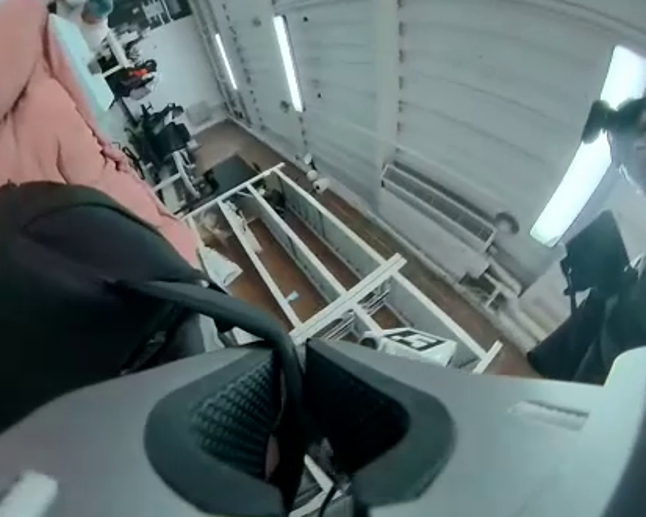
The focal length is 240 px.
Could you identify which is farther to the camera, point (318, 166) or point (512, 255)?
point (318, 166)

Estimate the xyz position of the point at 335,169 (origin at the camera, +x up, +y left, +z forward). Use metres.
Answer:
(1.503, -0.233, 3.824)

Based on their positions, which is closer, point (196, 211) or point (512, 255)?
point (512, 255)

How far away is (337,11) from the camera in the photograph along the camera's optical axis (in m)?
1.69

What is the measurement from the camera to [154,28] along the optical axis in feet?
9.27

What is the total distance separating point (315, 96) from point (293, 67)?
2.340 feet

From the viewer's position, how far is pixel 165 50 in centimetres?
326.9

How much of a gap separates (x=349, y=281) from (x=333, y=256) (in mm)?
379

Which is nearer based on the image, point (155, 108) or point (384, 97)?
point (384, 97)

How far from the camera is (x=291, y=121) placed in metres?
3.91

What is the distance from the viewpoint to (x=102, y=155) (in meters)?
0.28

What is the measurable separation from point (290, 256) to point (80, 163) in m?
2.69

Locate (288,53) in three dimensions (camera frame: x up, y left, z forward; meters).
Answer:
(2.396, 0.347, 2.141)

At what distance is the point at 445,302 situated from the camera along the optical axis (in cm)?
242.8

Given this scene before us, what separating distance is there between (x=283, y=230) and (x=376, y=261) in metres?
0.96

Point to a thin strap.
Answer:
(216,299)

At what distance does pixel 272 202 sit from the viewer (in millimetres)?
2776

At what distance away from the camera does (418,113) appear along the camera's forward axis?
1.94 m
